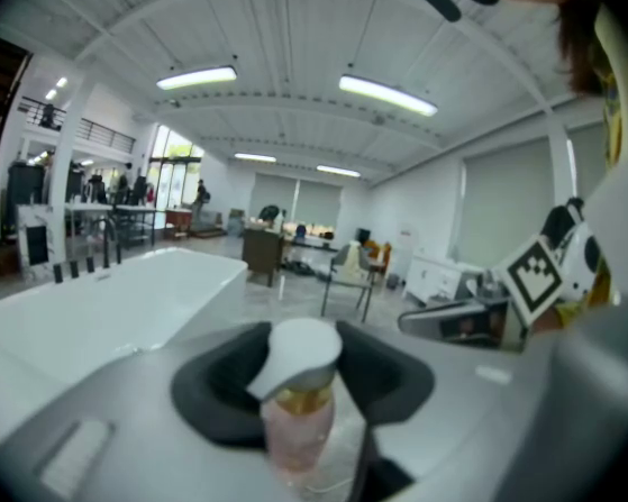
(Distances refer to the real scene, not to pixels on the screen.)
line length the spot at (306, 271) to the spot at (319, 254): 2275 mm.
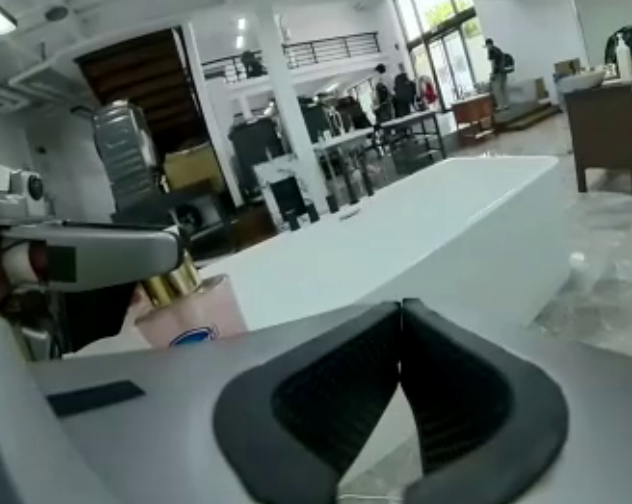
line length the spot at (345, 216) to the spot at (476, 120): 3642 mm.
